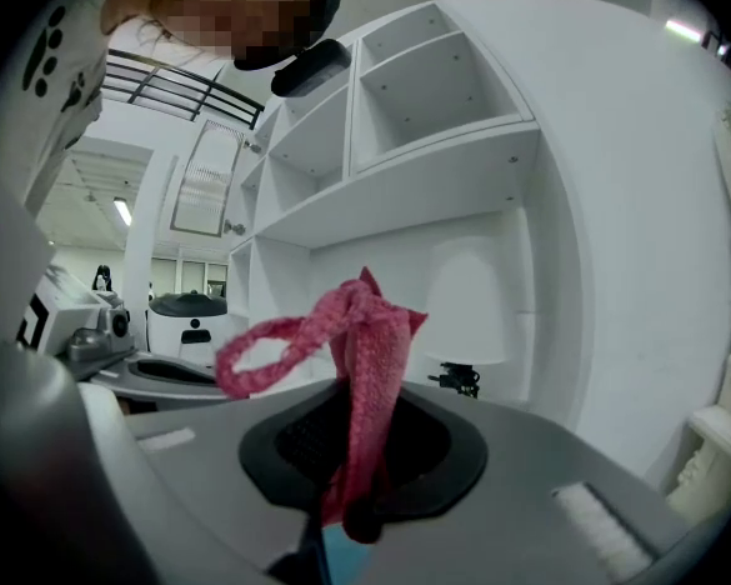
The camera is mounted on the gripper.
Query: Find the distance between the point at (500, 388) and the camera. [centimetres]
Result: ~33.6 cm.
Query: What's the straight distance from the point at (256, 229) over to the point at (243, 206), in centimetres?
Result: ~33.5 cm.
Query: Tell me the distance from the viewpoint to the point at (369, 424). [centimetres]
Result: ~8.0 cm.
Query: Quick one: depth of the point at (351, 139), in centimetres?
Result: ~29.0 cm.
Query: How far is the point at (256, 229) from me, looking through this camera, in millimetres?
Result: ~529 mm.
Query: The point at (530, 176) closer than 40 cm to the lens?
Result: Yes.
